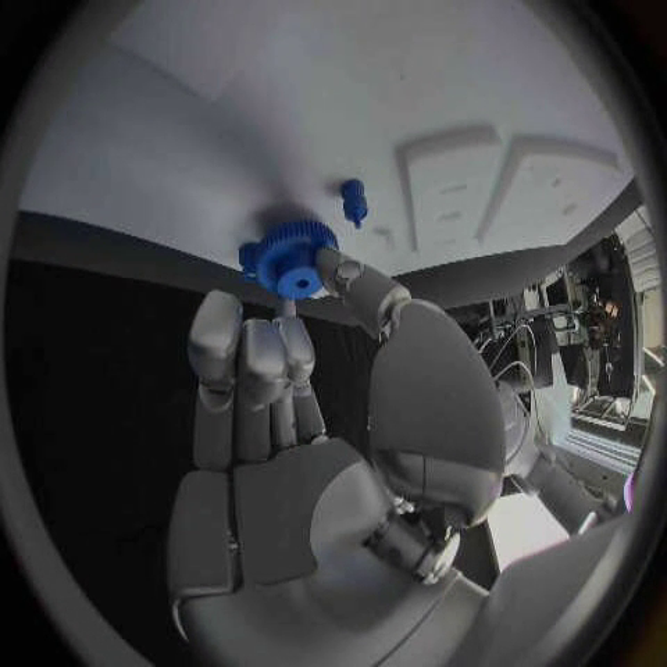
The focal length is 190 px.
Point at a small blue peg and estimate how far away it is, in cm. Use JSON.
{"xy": [355, 202], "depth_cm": 9.1}
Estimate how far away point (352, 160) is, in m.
0.079
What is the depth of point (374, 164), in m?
0.081
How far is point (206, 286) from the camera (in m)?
0.206
